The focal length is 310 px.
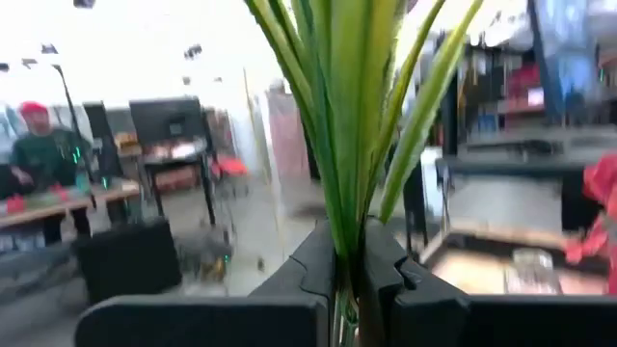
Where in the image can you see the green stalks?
(349,125)

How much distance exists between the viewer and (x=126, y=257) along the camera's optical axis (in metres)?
2.22

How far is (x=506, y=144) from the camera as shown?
40.43 inches

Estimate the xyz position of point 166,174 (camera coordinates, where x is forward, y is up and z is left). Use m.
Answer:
(3.058, 0.015, 1.425)

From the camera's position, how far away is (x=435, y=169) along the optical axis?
1.08m

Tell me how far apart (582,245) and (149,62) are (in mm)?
4023

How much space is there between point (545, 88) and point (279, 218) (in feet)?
10.50

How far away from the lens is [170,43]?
3599mm

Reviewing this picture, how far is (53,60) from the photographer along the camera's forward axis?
10.066ft

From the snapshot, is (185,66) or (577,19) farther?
(185,66)

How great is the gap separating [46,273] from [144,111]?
151.5cm

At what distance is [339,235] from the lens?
0.09 metres

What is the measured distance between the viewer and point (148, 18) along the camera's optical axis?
11.380ft

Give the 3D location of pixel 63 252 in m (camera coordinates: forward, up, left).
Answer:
(2.478, -0.607, 1.991)

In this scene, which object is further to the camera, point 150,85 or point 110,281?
point 150,85

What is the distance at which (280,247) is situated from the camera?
2.98 m

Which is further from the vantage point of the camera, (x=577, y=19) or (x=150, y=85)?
(x=150, y=85)

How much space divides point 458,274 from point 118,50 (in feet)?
13.01
